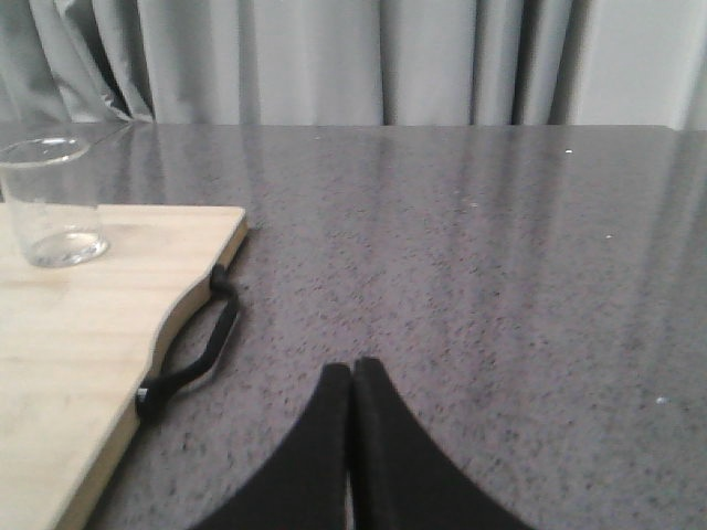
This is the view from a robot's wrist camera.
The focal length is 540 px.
### Between point (x=348, y=131) and point (x=71, y=328), which is further from where the shot was taken? Reply in plain English.
Measured from the camera, the farther of point (x=71, y=328) and point (x=348, y=131) is point (x=348, y=131).

### If I'm looking through this camera, how far away is point (x=132, y=61)? Roughly is fine. Reply in plain English.
The picture puts point (x=132, y=61) at a depth of 66 centimetres.

### From where the camera is, is point (x=233, y=468) the more distant one compared to point (x=319, y=124)? (Y/N)
N.

### What depth does the camera see point (x=50, y=407) at? Roughly is fine. Reply in plain English.
The z-distance from the camera to point (x=50, y=407) is 20 centimetres.

### Estimate depth: point (x=519, y=403). Roughly is fine. Reply in plain English.
Point (x=519, y=403) has a depth from the camera of 23 centimetres.

